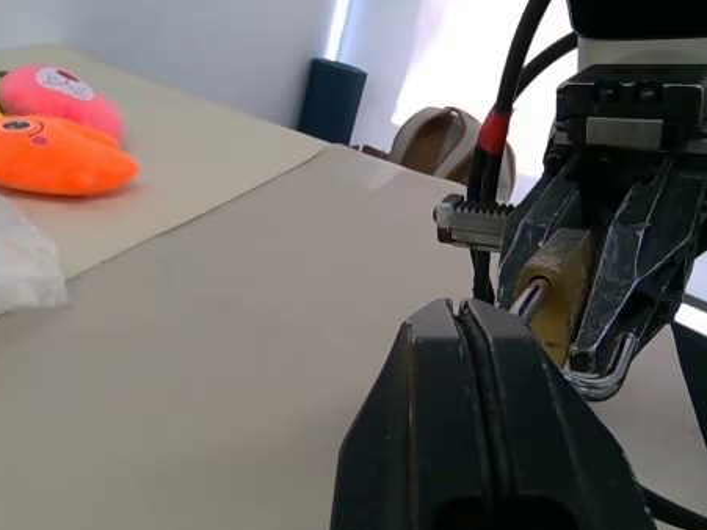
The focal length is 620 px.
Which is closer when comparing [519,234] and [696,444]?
[519,234]

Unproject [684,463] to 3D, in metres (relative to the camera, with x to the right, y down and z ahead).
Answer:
(0.187, 0.112, 0.329)

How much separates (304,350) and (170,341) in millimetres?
71

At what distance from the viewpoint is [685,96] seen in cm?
14.5

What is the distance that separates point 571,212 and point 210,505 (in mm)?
176

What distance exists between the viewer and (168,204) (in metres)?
0.477

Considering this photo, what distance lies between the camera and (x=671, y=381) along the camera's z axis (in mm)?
421

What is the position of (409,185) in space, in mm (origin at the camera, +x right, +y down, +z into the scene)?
(62, -86, 680)

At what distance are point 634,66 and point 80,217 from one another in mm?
363

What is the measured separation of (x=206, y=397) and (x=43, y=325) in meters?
0.091

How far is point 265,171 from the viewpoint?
599 millimetres

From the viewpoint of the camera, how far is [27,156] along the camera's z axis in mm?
419

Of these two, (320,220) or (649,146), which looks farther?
(320,220)

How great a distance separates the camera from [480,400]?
68mm

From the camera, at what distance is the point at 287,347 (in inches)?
13.64

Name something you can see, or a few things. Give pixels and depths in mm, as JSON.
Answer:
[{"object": "padlock", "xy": [551, 270], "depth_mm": 116}]

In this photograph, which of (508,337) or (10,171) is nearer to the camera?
(508,337)

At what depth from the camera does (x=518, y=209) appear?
0.500 ft
